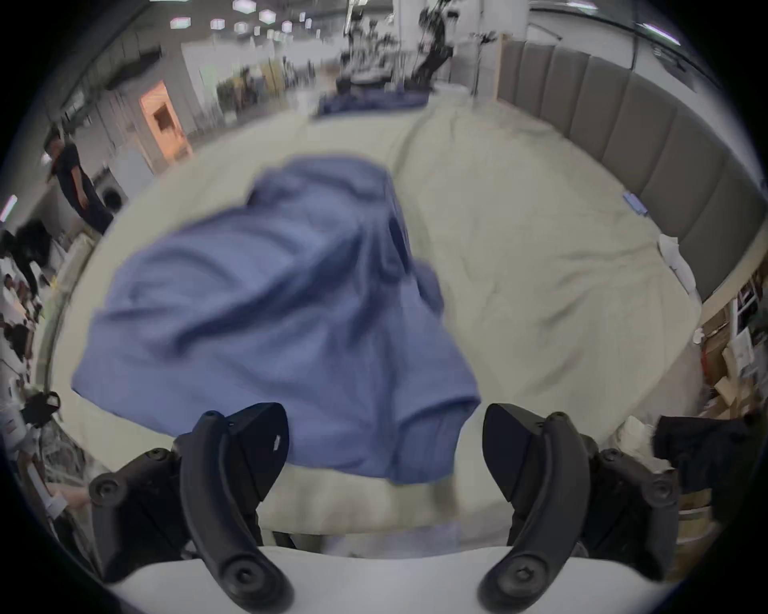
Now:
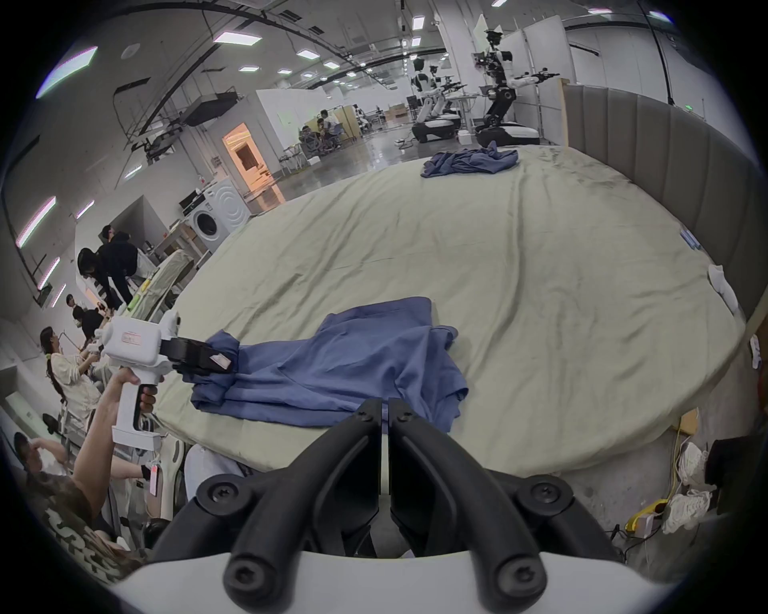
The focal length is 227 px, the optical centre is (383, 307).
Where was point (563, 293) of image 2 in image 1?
[443, 245]
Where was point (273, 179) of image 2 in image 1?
[187, 141]
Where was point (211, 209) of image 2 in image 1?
[117, 183]
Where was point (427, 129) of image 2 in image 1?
[351, 82]
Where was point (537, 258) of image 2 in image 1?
[414, 198]
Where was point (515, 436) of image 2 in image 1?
[337, 477]
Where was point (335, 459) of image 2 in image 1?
on the gripper
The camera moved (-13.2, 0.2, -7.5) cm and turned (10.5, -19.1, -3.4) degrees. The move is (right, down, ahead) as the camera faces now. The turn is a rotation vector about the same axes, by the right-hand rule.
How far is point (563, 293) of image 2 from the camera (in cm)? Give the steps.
Same point in image 1: (443, 245)
Lens distortion: too large to triangulate
Depth ≈ 26.4 cm
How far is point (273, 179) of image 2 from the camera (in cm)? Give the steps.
Same point in image 1: (187, 141)
Lens distortion: too large to triangulate
Depth ≈ 596.7 cm
